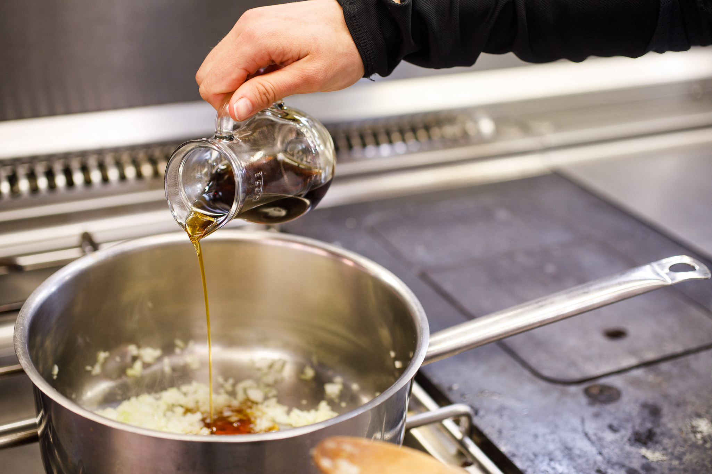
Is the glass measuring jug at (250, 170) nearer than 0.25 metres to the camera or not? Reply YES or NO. NO.
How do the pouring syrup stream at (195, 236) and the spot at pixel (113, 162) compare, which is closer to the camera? The pouring syrup stream at (195, 236).
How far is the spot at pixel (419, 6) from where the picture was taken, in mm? 614 millimetres.
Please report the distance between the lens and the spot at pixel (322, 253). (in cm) 66.2 centimetres.
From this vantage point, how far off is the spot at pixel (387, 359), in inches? 25.6 inches.
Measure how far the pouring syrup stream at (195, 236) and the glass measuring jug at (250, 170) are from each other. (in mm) 61 millimetres.
